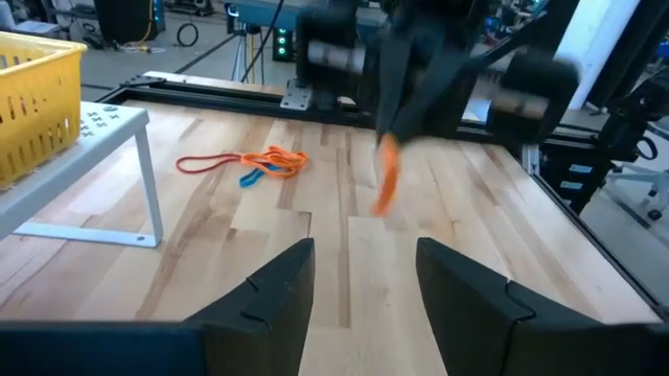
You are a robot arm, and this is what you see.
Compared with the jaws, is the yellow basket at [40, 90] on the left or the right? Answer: left
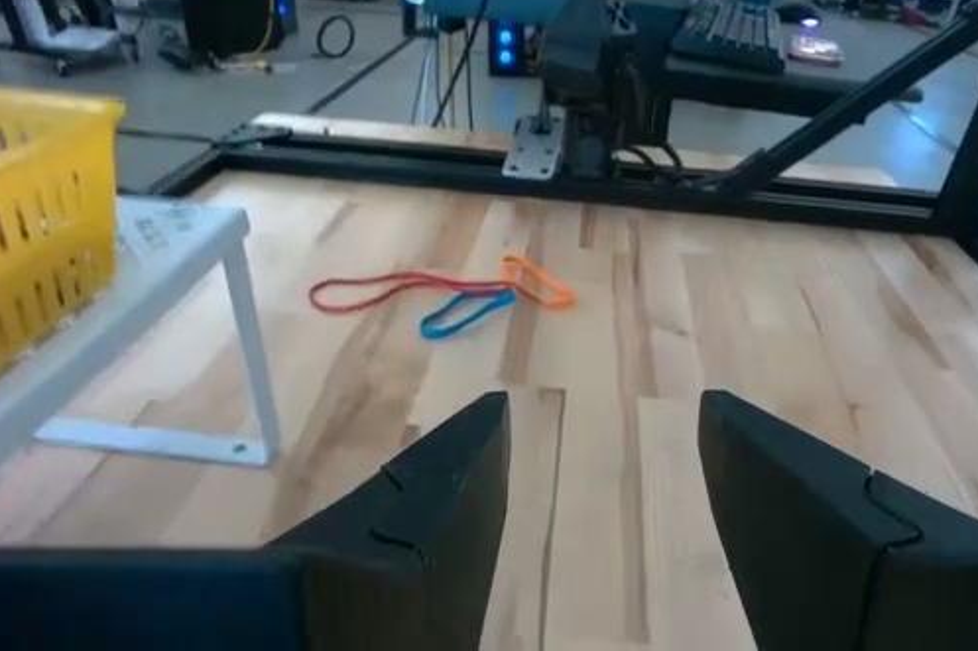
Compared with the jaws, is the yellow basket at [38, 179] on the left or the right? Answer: left
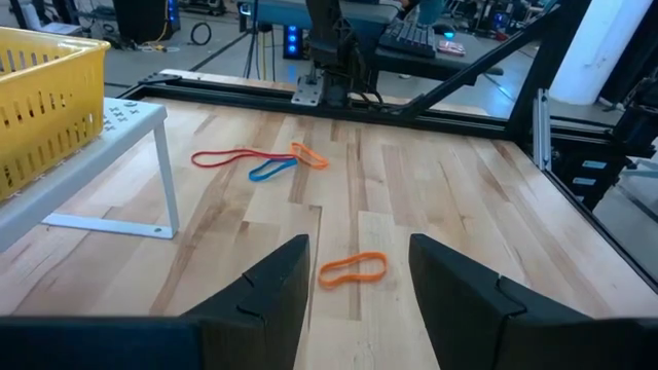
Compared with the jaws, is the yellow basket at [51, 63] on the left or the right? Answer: left
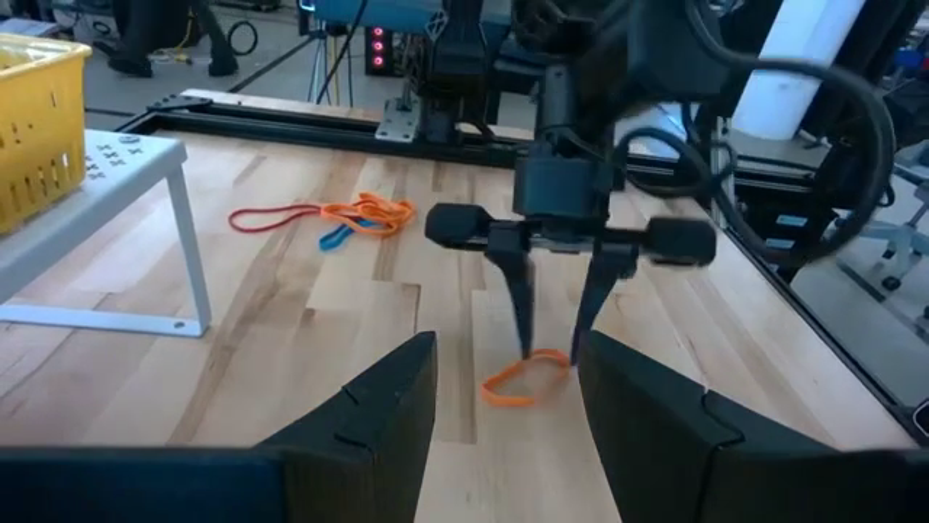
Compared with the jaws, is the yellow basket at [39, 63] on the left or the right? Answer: left
